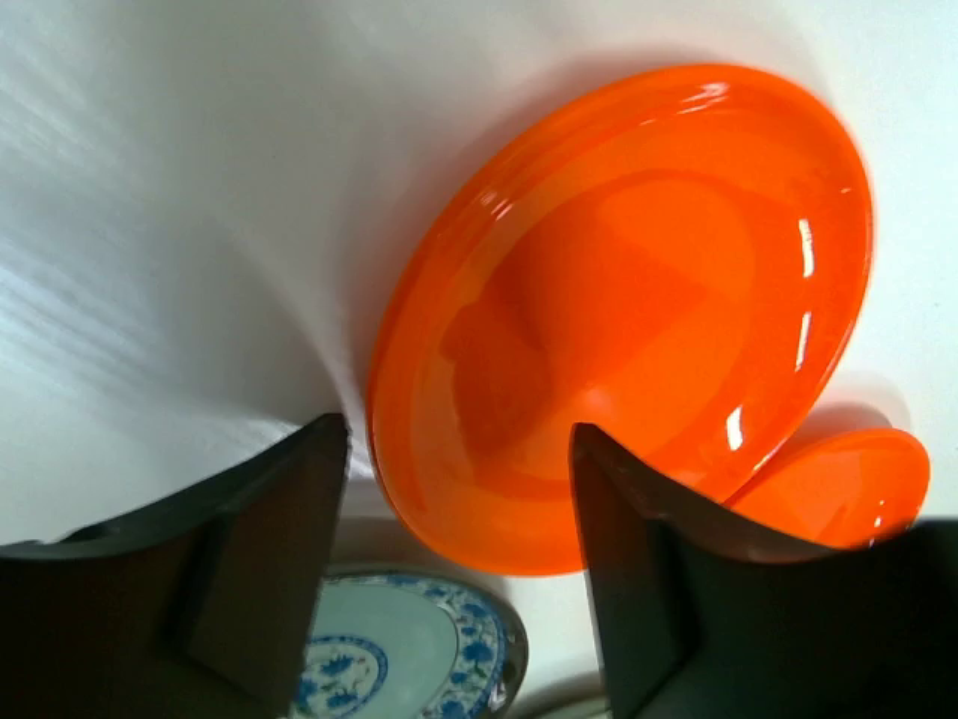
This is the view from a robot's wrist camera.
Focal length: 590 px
Operator: How far does the hand have to reach forward to get level with the orange plate located at column 647, row 273? Measure in centimeters.
Robot: 3.7 cm
Operator: How far laterally do the gripper fingers have to travel to be aligned with the patterned plate located at column 404, row 644? Measure in centimeters.
Robot: left 1.9 cm
Operator: How much left-right adjustment before the fingers are lined up with the orange plate located at column 647, row 273? Measure in centimeters.
Robot: right 5.1 cm
